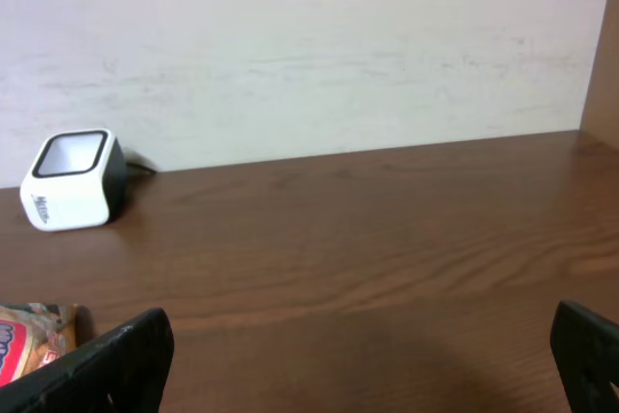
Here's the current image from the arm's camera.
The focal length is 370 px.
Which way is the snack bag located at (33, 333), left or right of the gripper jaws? Left
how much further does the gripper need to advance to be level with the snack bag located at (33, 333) Approx. 4.6 in
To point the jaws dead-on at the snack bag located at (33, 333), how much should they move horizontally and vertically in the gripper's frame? 8.6 in to the left / 4.4 in down
